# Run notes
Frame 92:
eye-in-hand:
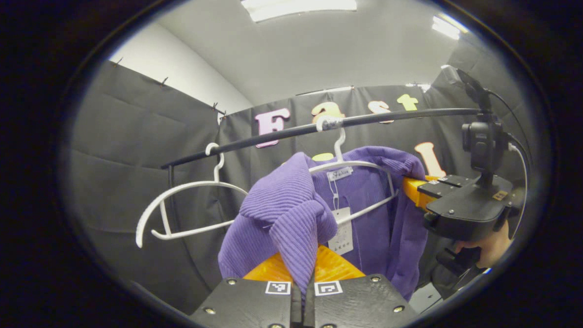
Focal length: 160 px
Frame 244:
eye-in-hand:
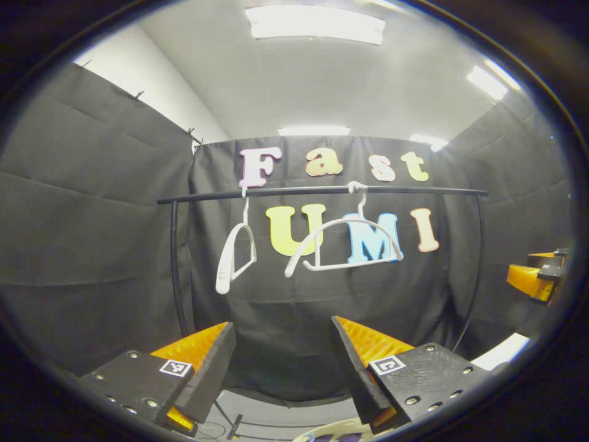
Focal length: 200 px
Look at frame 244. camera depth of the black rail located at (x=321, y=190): 43.6 cm
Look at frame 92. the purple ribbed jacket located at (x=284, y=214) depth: 11.2 cm
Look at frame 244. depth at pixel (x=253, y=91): 187.5 cm
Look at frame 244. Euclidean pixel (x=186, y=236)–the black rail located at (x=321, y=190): 94.8 cm
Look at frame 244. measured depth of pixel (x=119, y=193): 62.8 cm
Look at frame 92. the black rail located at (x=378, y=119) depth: 24.7 cm
